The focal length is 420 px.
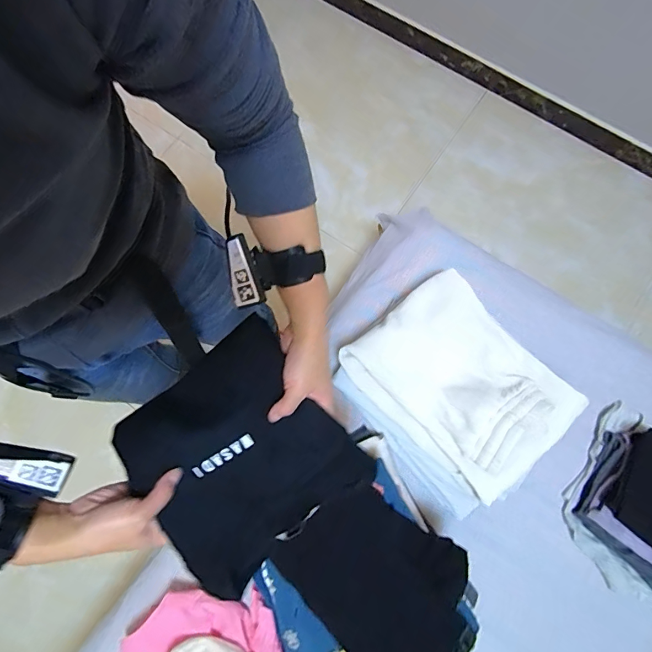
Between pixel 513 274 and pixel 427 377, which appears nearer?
pixel 427 377

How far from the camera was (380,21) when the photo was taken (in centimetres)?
167.7

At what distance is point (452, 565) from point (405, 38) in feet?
6.018

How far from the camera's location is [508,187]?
1468 mm

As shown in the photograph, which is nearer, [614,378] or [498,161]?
[614,378]

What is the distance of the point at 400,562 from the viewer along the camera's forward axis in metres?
0.598

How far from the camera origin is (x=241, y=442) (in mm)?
437

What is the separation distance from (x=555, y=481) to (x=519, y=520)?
9.5cm

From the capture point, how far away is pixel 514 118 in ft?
5.055

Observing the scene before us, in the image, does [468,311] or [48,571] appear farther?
[48,571]

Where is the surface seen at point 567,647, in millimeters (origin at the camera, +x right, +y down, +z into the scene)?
(401, 533, 692)

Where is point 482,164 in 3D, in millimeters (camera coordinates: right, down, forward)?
(576, -592, 1532)

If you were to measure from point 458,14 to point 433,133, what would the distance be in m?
0.407

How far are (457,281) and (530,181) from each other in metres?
0.989

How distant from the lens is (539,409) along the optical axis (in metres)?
0.655

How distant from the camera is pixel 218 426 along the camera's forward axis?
0.451m

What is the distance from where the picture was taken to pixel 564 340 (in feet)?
2.757

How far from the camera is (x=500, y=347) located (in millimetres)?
724

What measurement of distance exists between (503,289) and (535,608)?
58.1 centimetres

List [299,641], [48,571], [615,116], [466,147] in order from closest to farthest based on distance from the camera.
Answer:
[299,641]
[48,571]
[615,116]
[466,147]

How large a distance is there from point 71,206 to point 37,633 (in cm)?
147.4

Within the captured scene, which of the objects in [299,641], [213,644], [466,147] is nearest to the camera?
[299,641]

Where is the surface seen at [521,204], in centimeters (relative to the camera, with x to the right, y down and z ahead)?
(66.3, -41.2, 141.5)
